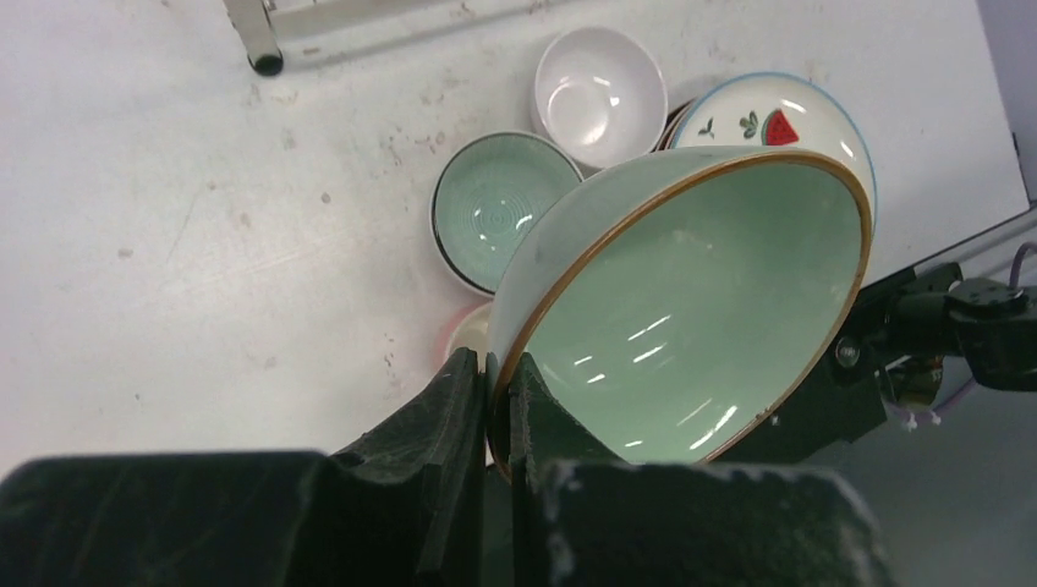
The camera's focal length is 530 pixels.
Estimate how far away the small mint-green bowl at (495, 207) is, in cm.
37.7
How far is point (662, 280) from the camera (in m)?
0.177
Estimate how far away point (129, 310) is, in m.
0.357
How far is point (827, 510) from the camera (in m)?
0.032
